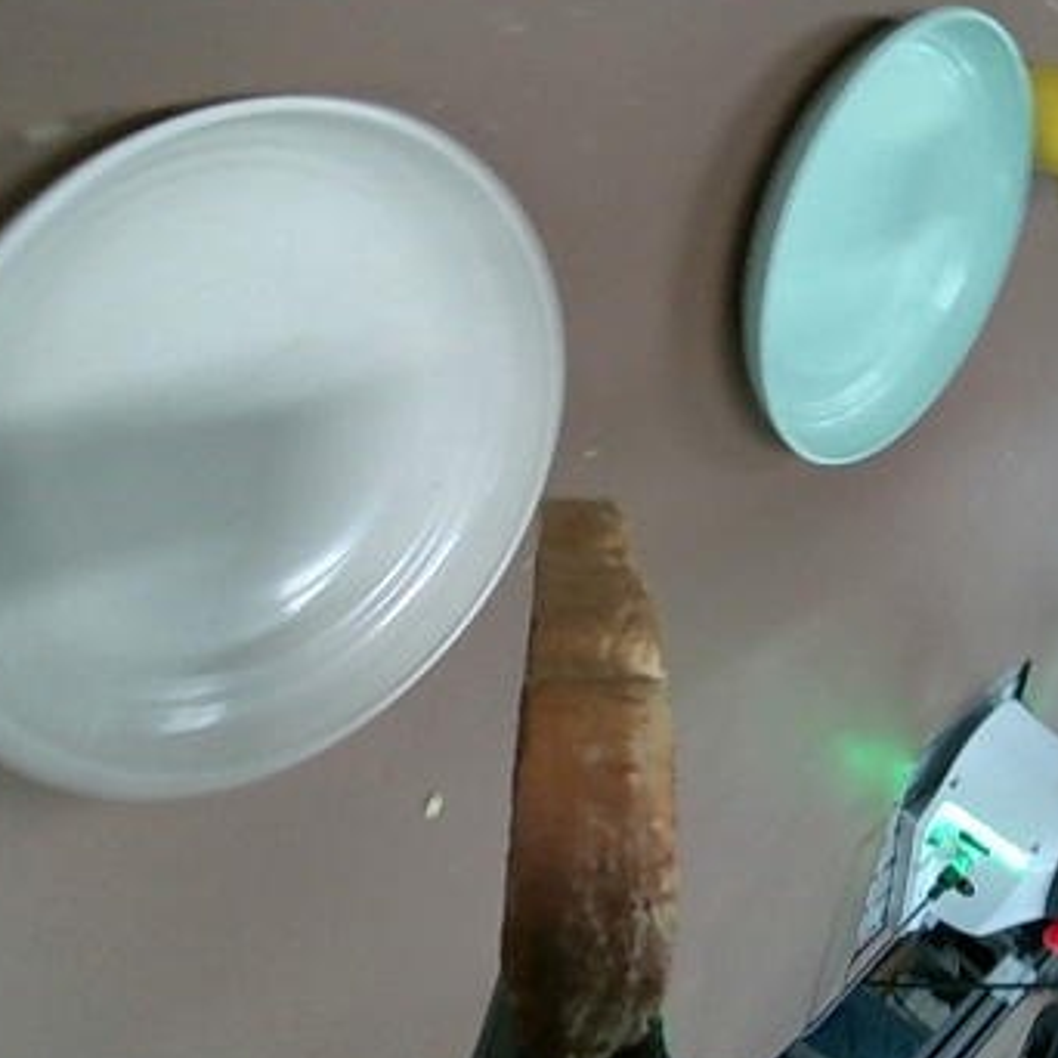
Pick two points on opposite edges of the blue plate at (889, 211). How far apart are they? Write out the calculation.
Physical size ≈ 19.7 cm
Edges: (810, 459), (960, 10)
Apparent size = sqrt((960 - 810)^2 + (459 - 10)^2) = 473 px
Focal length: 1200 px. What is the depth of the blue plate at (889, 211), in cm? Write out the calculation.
Depth = focal length * physical size / apparent size = 1200 * 19.7 / 473 = 50.0 cm
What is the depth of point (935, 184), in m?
0.56
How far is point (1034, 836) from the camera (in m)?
0.93
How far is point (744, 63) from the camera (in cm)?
43.8
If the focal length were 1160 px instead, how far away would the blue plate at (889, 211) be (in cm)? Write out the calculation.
Depth = focal length * physical size / apparent size = 1160 * 19.7 / 473 = 48.3 cm
